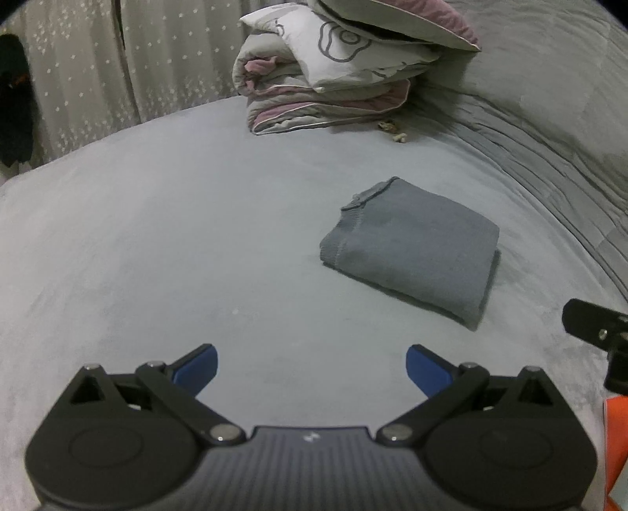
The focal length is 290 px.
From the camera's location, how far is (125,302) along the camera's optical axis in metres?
0.307

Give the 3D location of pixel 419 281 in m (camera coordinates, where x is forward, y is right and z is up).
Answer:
(0.285, 0.110, -0.007)

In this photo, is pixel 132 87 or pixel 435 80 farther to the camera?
pixel 132 87

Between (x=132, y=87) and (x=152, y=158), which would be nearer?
(x=152, y=158)

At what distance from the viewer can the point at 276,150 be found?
59.1cm

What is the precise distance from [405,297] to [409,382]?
0.320ft

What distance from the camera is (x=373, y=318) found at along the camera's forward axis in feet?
0.935

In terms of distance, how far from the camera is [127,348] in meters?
0.260

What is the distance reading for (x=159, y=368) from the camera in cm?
9.2

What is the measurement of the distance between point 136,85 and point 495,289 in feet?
7.921

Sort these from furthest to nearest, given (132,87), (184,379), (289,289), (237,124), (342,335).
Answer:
1. (132,87)
2. (237,124)
3. (289,289)
4. (342,335)
5. (184,379)

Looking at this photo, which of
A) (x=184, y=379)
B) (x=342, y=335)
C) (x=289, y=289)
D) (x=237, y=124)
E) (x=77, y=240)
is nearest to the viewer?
(x=184, y=379)

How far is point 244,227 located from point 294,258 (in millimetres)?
100

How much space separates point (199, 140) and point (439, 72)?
0.665m

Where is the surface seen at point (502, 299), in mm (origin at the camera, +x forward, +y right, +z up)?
(286, 219, -28)

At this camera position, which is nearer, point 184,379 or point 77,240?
point 184,379

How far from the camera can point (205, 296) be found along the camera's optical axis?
0.308 metres

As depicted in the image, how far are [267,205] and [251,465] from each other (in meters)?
0.416

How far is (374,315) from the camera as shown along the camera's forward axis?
28.7cm

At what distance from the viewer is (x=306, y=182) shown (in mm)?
481

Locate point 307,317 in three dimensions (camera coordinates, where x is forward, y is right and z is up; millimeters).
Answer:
(290, -4, -42)

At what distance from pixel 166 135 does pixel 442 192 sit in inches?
33.08

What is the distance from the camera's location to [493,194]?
420 millimetres
